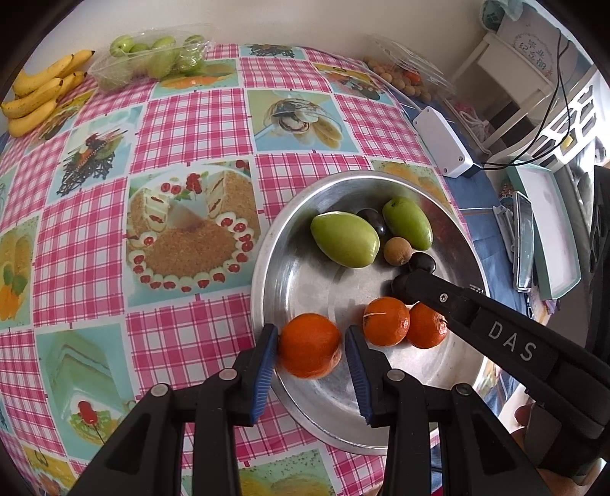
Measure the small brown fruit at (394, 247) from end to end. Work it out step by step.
Real span ≈ 2.4 cm
Edge pixels: (389, 239), (405, 263)
Apparent span = √((405 - 389)² + (263 - 239)²) = 29 px
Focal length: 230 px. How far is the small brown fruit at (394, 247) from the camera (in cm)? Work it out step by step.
Depth = focal length · real span / apparent span = 230 · 2.4 / 29 = 19.0 cm
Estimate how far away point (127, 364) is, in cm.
11.8
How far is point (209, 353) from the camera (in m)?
0.141
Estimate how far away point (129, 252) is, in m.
0.141
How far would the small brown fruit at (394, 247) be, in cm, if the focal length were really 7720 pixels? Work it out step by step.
Depth = focal length · real span / apparent span = 7720 · 2.4 / 29 = 638.9 cm
